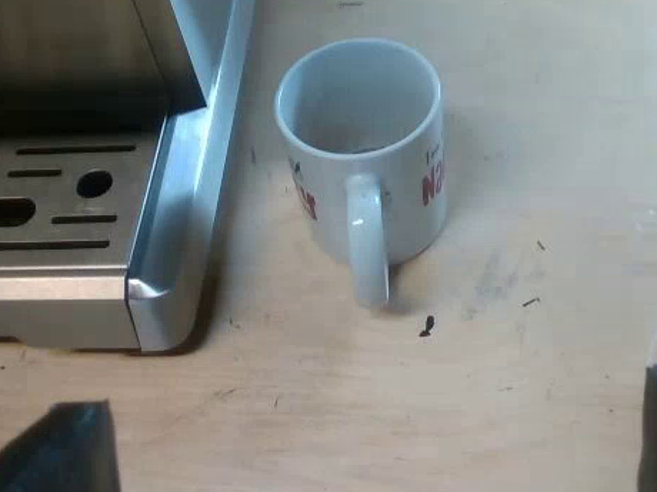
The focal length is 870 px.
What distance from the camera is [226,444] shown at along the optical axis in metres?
0.430

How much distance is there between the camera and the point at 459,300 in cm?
45.8

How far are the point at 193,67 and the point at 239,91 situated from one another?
99 millimetres

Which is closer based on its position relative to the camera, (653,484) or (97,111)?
(653,484)

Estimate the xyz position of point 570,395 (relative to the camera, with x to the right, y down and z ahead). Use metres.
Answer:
(0.117, 0.073, 0.420)

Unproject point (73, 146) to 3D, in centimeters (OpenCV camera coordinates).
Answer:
(-13.8, -5.4, 48.0)

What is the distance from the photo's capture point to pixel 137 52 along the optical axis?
18.21 inches

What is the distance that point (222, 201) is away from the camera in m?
0.518

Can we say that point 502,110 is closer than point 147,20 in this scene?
No

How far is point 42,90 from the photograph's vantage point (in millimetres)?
488

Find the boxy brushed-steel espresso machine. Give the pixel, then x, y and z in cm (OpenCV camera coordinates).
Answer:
(33,211), at (-15.4, -1.8, 46.4)

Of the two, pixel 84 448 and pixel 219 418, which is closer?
pixel 84 448

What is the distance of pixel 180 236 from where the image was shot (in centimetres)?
44.2

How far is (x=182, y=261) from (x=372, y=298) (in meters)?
0.096

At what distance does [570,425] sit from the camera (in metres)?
0.411

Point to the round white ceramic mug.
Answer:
(362, 147)

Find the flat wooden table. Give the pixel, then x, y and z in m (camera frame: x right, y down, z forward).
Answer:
[533,104], at (0.125, -0.086, 0.529)

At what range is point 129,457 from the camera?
0.433 metres

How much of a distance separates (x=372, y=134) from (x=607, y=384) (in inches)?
7.14

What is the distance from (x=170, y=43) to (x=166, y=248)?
109mm
